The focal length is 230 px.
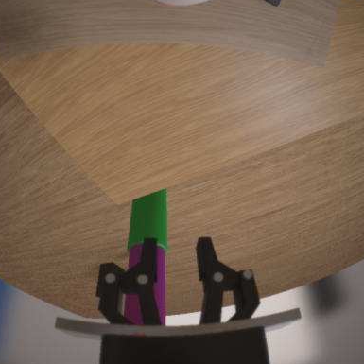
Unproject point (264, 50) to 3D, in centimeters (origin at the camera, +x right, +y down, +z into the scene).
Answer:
(9.9, -15.0, 22.0)

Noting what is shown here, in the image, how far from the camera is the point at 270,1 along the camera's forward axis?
171 mm

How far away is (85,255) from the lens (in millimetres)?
2039

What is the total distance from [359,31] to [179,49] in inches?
10.04

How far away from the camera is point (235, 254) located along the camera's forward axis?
2136 mm

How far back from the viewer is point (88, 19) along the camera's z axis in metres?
0.181

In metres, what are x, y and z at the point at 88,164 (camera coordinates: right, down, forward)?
(-0.143, -0.026, 0.324)

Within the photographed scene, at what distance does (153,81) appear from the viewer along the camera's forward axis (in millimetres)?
243

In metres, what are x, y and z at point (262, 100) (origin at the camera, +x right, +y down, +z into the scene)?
(0.106, -0.104, 0.268)

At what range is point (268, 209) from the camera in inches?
64.59

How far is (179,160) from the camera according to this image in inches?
12.97

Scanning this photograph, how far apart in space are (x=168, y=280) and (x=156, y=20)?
269.7cm

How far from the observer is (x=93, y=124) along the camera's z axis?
276mm

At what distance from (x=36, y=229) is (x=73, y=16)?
6.668 feet

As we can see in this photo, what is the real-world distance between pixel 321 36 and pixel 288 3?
0.063 meters

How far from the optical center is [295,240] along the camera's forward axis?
2067 millimetres

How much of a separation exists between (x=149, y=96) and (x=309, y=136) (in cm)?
123.8
